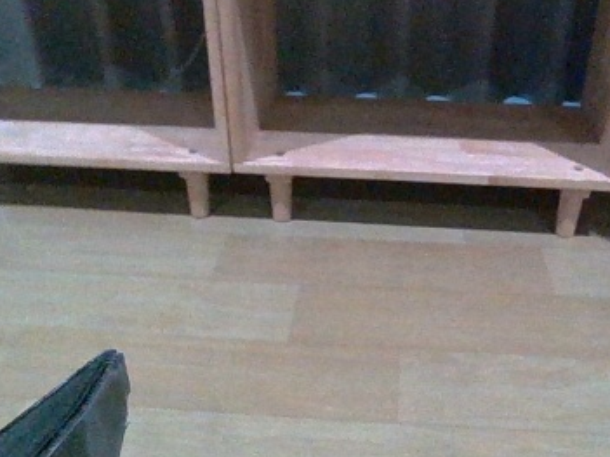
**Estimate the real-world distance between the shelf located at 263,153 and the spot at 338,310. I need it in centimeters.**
31.2 centimeters

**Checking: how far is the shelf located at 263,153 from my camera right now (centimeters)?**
111.8 centimeters

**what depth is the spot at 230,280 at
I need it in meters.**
1.002 meters

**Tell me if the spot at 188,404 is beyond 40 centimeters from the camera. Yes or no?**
Yes

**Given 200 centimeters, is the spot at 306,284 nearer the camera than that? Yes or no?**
Yes

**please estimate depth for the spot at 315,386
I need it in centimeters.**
82.8 centimeters

